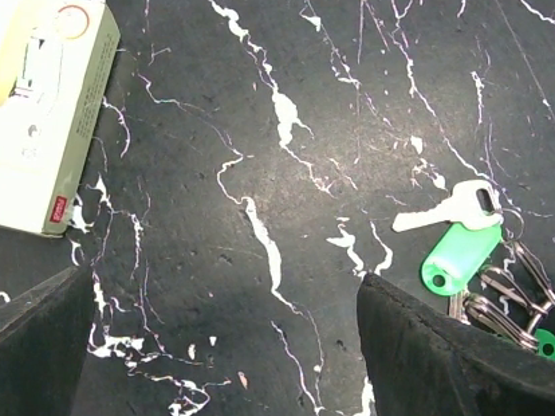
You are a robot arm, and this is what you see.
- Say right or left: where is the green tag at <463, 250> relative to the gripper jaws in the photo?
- Right.
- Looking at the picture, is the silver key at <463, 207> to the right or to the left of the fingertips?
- Right.
